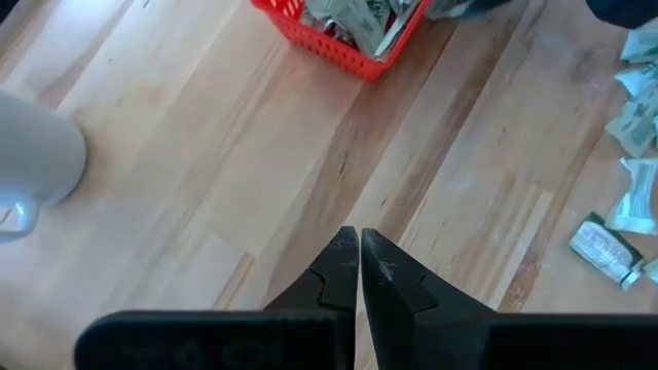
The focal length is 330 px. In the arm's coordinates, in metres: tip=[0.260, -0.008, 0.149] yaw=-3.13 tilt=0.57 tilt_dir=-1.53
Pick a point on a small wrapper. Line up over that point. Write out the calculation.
Small wrapper: at (597, 243)
Spot straight below the gripper: (349, 256)
Gap right in the picture ≈ 0.186 m
Gap up in the picture ≈ 0.008 m
Picture right, in the arm's axes = (cos(yaw), sin(yaw)) = (cos(-3.13), sin(-3.13)) = (-1.000, -0.012)
Picture up, in the arm's axes = (-sin(yaw), cos(yaw)) = (0.012, -1.000)
Move = gap right · picture right + gap up · picture up = 0.186 · (-1.000, -0.012) + 0.008 · (0.012, -1.000) = (-0.186, -0.010) m
Goal = tip + move = (0.260, -0.008) + (-0.186, -0.010) = (0.074, -0.018) m
Length of the move = √((-0.186)² + (-0.010)²) = 0.186 m
Lined up to begin with (within 0.02 m)? 0.186 ≥ 0.02, so no
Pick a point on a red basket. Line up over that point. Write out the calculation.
Red basket: at (334, 46)
Spot straight below the gripper: (349, 256)
Gap right in the picture ≈ -0.010 m
Gap up in the picture ≈ 0.146 m
Picture right, in the arm's axes = (cos(yaw), sin(yaw)) = (cos(-3.13), sin(-3.13)) = (-1.000, -0.012)
Picture up, in the arm's axes = (-sin(yaw), cos(yaw)) = (0.012, -1.000)
Move = gap right · picture right + gap up · picture up = -0.010 · (-1.000, -0.012) + 0.146 · (0.012, -1.000) = (0.012, -0.146) m
Goal = tip + move = (0.260, -0.008) + (0.012, -0.146) = (0.272, -0.154) m
Length of the move = √(0.012² + (-0.146)²) = 0.146 m
Lined up to begin with (within 0.02 m)? 0.146 ≥ 0.02, so no
